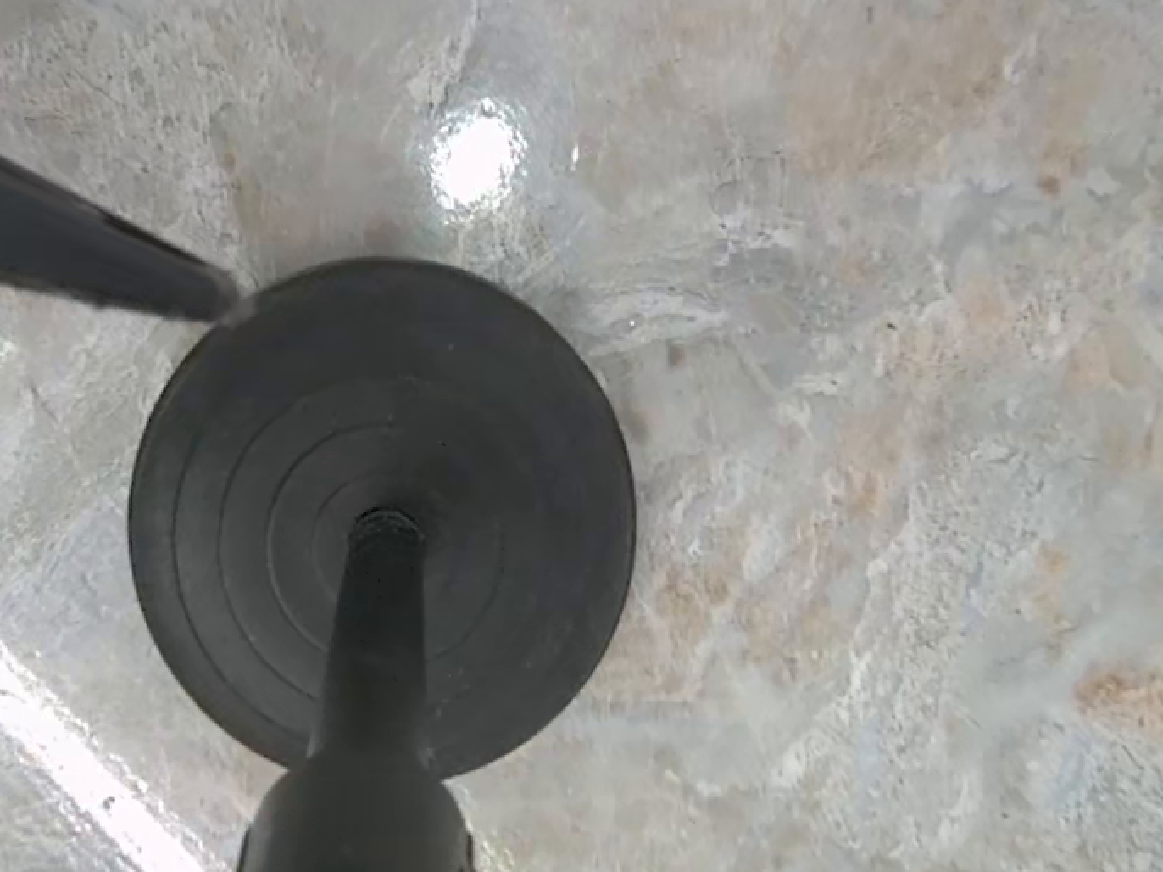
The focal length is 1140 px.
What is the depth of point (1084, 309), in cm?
27.2
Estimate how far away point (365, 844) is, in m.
0.113
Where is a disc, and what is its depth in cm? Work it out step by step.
Location: (387, 387)
Edges: (131, 498), (634, 530)
Size in pixels = sqrt((634 - 131)^2 + (530 - 498)^2) = 504 px
Physical size ≈ 11.1 cm
Distance = focal length * physical size / size in pixels = 1140 * 11.1 / 504 = 25.1 cm
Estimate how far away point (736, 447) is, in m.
0.270
